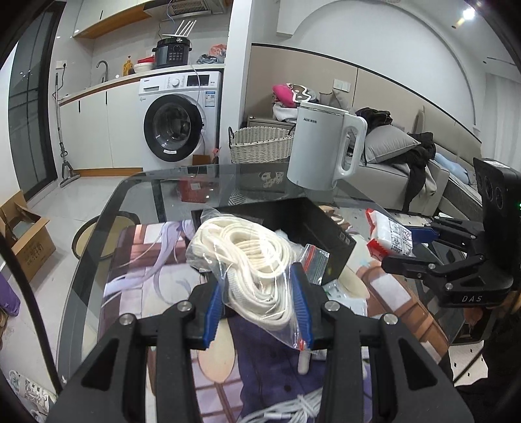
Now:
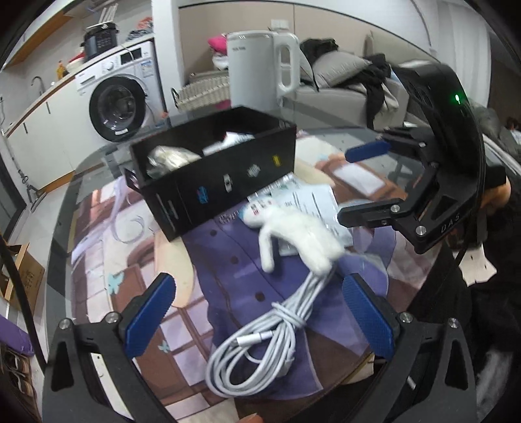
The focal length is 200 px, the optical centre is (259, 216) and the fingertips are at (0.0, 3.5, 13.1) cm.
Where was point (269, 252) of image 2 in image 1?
[306, 360]
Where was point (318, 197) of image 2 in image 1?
[354, 309]
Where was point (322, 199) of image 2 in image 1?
[357, 312]
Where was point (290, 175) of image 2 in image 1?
[335, 282]
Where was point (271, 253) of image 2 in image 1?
[307, 361]
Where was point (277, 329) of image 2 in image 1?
[296, 413]
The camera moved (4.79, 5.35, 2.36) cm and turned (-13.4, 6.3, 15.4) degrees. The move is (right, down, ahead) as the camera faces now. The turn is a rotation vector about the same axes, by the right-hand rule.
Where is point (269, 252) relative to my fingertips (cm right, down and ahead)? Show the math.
Same point in image 1: (306, 360)
Lens distortion: too large to triangulate
Depth by eye ~ 15.5 cm
Right of the camera = (x - centre x) * depth / focal length = (269 - 259) * 15.5 / 200 = 0.8 cm
Down from the camera = (y - centre y) * depth / focal length = (252 - 216) * 15.5 / 200 = 2.8 cm
From the fingertips = (right, down, depth) - fingertips = (0.8, 2.8, 15.5) - (0.0, 3.5, 13.1) = (0.8, -0.7, 2.4) cm
Between the fingers? no
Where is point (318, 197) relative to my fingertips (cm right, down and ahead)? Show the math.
Same point in image 1: (354, 309)
Lens distortion: too large to triangulate
Depth by eye ~ 21.2 cm
Right of the camera ~ 6.5 cm
Down from the camera ~ -2.1 cm
From the fingertips = (right, down, depth) - fingertips = (6.5, -2.1, 21.2) - (0.0, 3.5, 13.1) = (6.5, -5.6, 8.1) cm
Between the fingers? no
